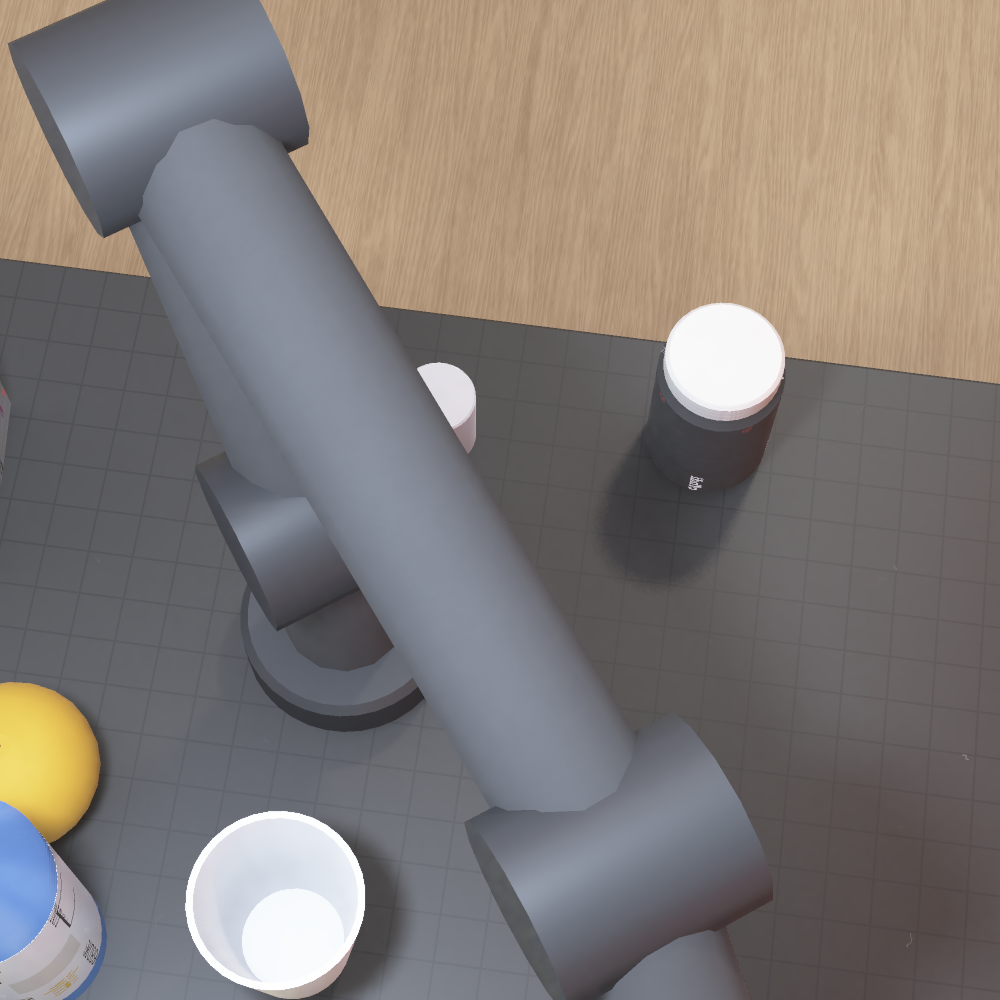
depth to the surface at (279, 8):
80 inches
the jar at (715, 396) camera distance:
40 inches
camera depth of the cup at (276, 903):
40 inches
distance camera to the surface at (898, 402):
44 inches
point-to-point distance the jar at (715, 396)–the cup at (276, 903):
12 inches
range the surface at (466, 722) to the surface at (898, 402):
17 inches
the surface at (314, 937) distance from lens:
40 inches
